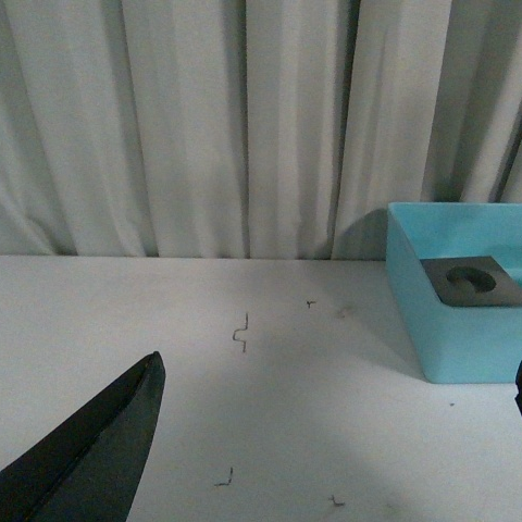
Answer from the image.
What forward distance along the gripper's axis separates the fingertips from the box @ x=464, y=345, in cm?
23.8 cm

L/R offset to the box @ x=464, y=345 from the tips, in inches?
Right 6.1 in

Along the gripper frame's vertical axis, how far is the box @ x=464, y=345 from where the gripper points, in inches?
Down 7.8 in

